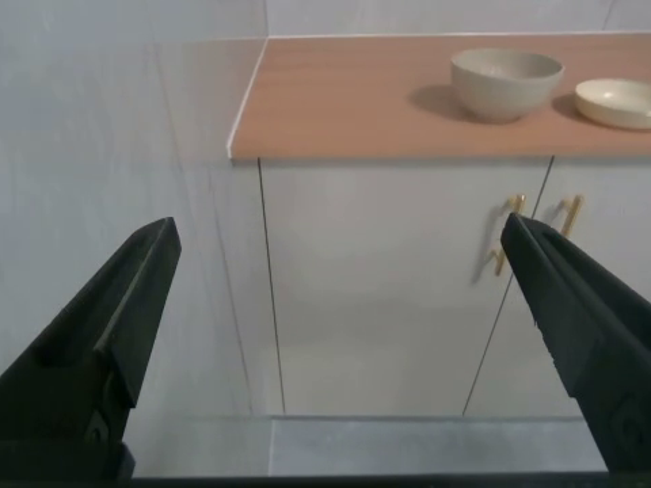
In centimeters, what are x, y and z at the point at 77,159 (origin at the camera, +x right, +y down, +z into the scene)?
(-12.4, -4.3, 21.7)

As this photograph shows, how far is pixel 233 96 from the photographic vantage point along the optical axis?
0.574 meters

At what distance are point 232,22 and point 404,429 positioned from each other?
92.8cm

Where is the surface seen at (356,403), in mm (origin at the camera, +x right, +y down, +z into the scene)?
(64, 337, 933)

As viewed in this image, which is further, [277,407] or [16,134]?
[277,407]

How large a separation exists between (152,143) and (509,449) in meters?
1.032

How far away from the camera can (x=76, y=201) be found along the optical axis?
8.48 inches

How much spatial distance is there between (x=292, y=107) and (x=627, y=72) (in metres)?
0.648

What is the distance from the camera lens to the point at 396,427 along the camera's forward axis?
3.459ft

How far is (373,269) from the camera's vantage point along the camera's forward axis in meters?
0.699

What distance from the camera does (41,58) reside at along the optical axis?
0.188 metres

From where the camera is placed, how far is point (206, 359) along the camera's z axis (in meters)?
0.456

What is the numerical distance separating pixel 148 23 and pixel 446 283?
576 millimetres

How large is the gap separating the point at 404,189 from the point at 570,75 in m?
0.435

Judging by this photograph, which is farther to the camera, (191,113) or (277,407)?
(277,407)

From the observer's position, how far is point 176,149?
36.0 centimetres

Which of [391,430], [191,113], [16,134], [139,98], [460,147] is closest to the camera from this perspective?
[16,134]

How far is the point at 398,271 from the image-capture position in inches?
27.77

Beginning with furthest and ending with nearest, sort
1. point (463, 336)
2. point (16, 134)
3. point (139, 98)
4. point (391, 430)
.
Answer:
1. point (391, 430)
2. point (463, 336)
3. point (139, 98)
4. point (16, 134)

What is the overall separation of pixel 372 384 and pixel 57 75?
80.9 centimetres

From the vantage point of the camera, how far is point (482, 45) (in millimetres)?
974

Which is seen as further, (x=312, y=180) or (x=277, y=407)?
(x=277, y=407)

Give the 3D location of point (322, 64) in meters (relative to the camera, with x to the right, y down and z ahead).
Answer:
(-0.007, -0.333, 0.819)
